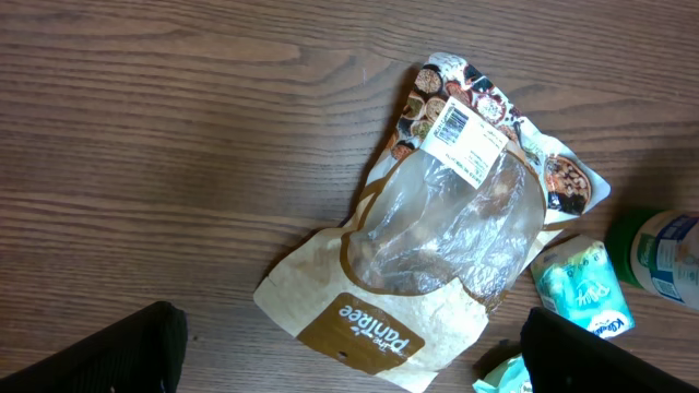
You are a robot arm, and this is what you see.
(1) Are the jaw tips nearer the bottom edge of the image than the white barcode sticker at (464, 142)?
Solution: yes
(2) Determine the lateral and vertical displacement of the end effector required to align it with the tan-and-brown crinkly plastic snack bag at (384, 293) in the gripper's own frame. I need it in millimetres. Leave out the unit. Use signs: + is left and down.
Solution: -22, +80
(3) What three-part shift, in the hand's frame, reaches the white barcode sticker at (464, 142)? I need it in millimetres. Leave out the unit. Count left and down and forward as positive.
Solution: -71, -6, +143
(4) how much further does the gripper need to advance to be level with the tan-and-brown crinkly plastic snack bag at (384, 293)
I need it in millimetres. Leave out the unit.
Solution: 104
